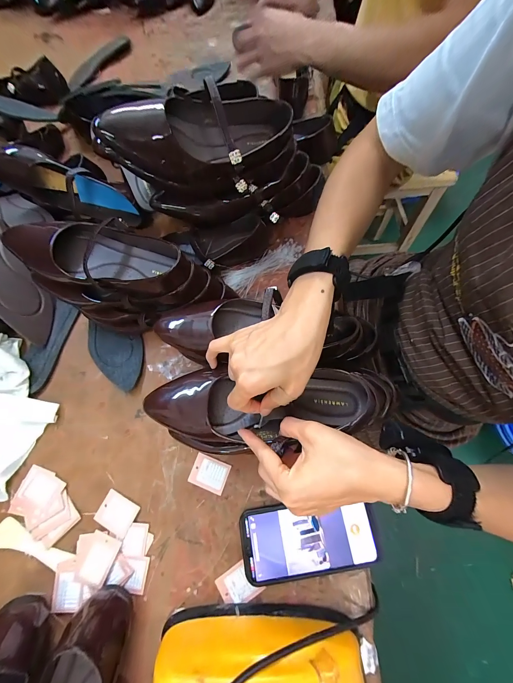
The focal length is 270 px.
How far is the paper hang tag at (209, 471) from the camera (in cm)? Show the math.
Opposite edges: (192, 467), (226, 481)
Physical size across the line of sight ≈ 5.1 cm
Size in the image = √((226 − 192)² + (481 − 467)²) = 37 px
Depth = focal length × physical size ÷ size in the image = 270 × 5.1 ÷ 37 = 37.2 cm
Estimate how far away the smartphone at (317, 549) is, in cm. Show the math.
Opposite edges: (241, 551), (374, 530)
Physical size across the line of sight ≈ 16.6 cm
Size in the image = √((374 − 241)² + (551 − 530)²) = 135 px
Depth = focal length × physical size ÷ size in the image = 270 × 16.6 ÷ 135 = 33.2 cm
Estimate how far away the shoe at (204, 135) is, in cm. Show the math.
Opposite edges: (105, 158), (286, 103)
Physical size across the line of sight ≈ 24.3 cm
Size in the image = √((286 − 105)² + (158 − 103)²) = 189 px
Depth = focal length × physical size ÷ size in the image = 270 × 24.3 ÷ 189 = 34.7 cm
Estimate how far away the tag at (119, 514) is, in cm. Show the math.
Opposite edges: (127, 498), (108, 531)
Physical size across the line of sight ≈ 5.0 cm
Size in the image = √((127 − 108)² + (531 − 498)²) = 38 px
Depth = focal length × physical size ÷ size in the image = 270 × 5.0 ÷ 38 = 35.5 cm
